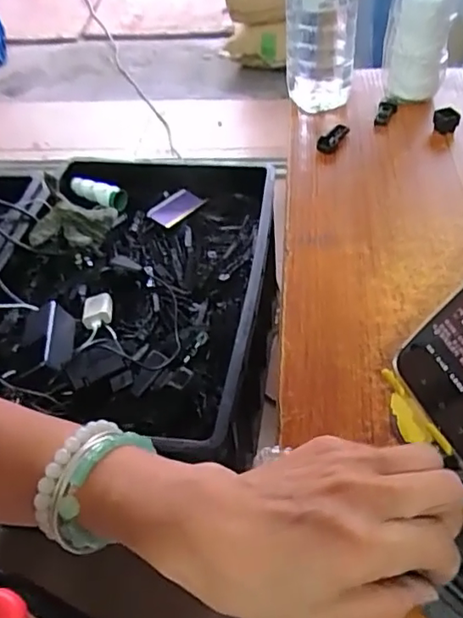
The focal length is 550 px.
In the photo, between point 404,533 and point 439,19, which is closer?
point 404,533

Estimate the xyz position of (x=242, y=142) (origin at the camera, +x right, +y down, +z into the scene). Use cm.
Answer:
(3.7, -52.1, 173.8)

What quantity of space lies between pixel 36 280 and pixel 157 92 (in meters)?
1.335

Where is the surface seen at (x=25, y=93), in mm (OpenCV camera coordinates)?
(-748, -789, 2120)

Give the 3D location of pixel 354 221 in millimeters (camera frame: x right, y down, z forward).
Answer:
(105, -74, 467)

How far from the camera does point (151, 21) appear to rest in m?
2.391

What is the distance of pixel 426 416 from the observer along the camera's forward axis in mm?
292

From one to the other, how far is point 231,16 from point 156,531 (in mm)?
2190

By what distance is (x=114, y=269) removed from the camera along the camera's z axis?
2.996 feet

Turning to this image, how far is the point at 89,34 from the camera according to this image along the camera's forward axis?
7.908 feet

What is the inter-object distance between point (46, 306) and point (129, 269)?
0.457 feet

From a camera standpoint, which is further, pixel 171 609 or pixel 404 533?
pixel 171 609

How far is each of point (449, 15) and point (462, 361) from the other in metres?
0.411

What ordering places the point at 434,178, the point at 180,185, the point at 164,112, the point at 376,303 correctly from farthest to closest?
the point at 164,112, the point at 180,185, the point at 434,178, the point at 376,303

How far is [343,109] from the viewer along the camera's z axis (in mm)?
584

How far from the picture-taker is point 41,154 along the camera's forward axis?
172.2cm

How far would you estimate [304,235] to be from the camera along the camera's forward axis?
1.496 ft

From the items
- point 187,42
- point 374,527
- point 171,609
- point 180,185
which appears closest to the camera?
point 374,527

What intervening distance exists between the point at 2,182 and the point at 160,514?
98.3cm

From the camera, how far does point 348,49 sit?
1.810 feet

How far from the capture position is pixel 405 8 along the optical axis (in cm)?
53.5

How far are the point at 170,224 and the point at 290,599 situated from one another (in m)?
0.866

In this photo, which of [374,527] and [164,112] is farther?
[164,112]
